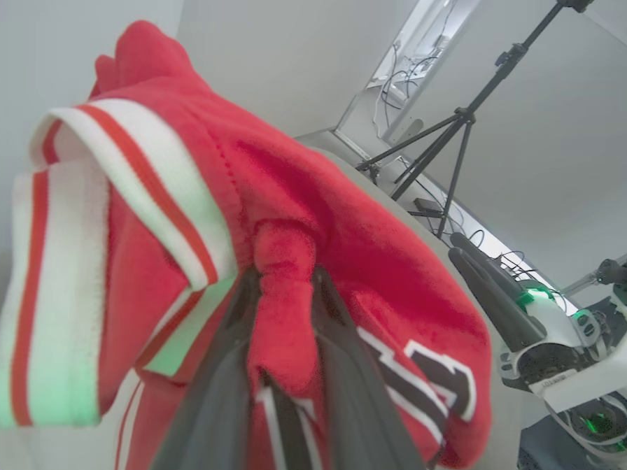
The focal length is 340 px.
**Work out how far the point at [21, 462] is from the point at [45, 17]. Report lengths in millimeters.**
They're about 361 millimeters apart.

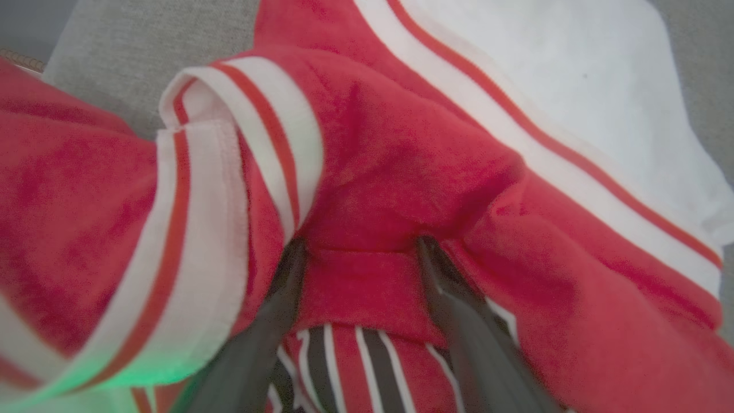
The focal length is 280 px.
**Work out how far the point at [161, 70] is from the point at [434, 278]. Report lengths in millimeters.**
They're about 143 millimeters apart.

